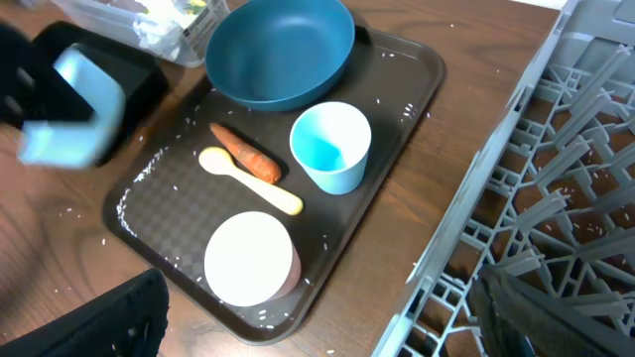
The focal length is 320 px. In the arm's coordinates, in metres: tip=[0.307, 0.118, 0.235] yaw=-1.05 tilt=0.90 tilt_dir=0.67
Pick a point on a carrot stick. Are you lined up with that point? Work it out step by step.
Carrot stick: pixel (254, 160)
Spot straight below the gripper: (361, 324)
Offset right in the image ≈ -0.111 m
Offset up in the image ≈ 0.172 m
Image right, in the arm's axes = (cos(yaw), sin(yaw)) = (cos(-1.05), sin(-1.05)) = (0.498, -0.867)
Image up, in the arm's axes = (-sin(yaw), cos(yaw)) = (0.867, 0.498)
Move = offset right * image right + offset up * image up = -0.111 * (0.498, -0.867) + 0.172 * (0.867, 0.498) = (0.094, 0.182) m
Goal = tip + move = (0.307, 0.118) + (0.094, 0.182) = (0.401, 0.300) m
Distance to move = sqrt(0.094^2 + 0.182^2) = 0.205 m
Lined up (within 0.02 m)? 0.205 >= 0.02, so no
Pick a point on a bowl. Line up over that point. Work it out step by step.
Bowl: pixel (281, 43)
Spot straight below the gripper: (361, 324)
Offset right in the image ≈ -0.095 m
Offset up in the image ≈ 0.374 m
Image right, in the arm's axes = (cos(yaw), sin(yaw)) = (cos(-1.05), sin(-1.05)) = (0.498, -0.867)
Image up, in the arm's axes = (-sin(yaw), cos(yaw)) = (0.867, 0.498)
Move = offset right * image right + offset up * image up = -0.095 * (0.498, -0.867) + 0.374 * (0.867, 0.498) = (0.277, 0.269) m
Goal = tip + move = (0.307, 0.118) + (0.277, 0.269) = (0.584, 0.387) m
Distance to move = sqrt(0.277^2 + 0.269^2) = 0.386 m
Already lined up (within 0.02 m)? 0.386 >= 0.02, so no
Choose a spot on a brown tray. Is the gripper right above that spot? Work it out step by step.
Brown tray: pixel (171, 202)
Spot straight below the gripper: (361, 324)
Offset right in the image ≈ -0.227 m
Offset up in the image ≈ 0.136 m
Image right, in the arm's axes = (cos(yaw), sin(yaw)) = (cos(-1.05), sin(-1.05)) = (0.498, -0.867)
Image up, in the arm's axes = (-sin(yaw), cos(yaw)) = (0.867, 0.498)
Move = offset right * image right + offset up * image up = -0.227 * (0.498, -0.867) + 0.136 * (0.867, 0.498) = (0.005, 0.265) m
Goal = tip + move = (0.307, 0.118) + (0.005, 0.265) = (0.312, 0.383) m
Distance to move = sqrt(0.005^2 + 0.265^2) = 0.265 m
Lined up (within 0.02 m)? 0.265 >= 0.02, so no
